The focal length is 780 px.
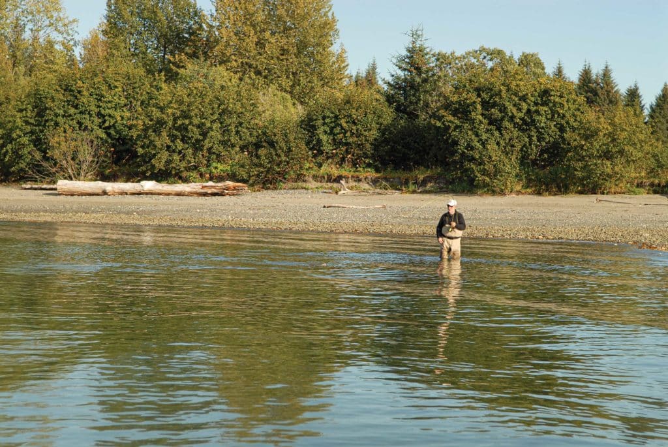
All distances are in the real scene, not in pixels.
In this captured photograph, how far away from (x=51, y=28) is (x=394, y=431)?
74768mm

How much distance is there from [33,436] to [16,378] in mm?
2031

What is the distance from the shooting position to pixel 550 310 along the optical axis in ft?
43.8

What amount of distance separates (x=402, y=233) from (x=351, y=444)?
69.4 ft

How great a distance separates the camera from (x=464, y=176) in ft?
131

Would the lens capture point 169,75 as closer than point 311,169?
No

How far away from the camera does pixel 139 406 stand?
24.3 feet

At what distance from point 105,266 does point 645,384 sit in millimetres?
13282

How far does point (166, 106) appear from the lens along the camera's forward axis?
151 feet

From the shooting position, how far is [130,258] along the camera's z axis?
20125 mm

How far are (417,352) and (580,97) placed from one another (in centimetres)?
3463

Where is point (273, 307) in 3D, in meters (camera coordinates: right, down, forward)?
(-1.03, 1.42, 13.31)

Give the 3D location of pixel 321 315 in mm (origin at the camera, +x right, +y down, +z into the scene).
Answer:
(-194, 1478, 12555)

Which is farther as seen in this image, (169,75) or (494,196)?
(169,75)

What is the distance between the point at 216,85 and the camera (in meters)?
47.9

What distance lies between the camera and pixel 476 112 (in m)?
40.3

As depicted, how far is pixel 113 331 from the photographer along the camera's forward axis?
11086 mm

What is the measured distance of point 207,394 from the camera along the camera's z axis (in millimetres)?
7879

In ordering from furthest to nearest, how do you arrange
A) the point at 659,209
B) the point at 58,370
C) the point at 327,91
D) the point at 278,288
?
the point at 327,91, the point at 659,209, the point at 278,288, the point at 58,370

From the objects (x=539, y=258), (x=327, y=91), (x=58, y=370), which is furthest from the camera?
(x=327, y=91)

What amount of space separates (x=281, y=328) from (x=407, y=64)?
37.9 meters

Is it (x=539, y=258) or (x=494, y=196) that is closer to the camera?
(x=539, y=258)

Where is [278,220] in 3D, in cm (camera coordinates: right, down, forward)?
(-227, -13, 3178)
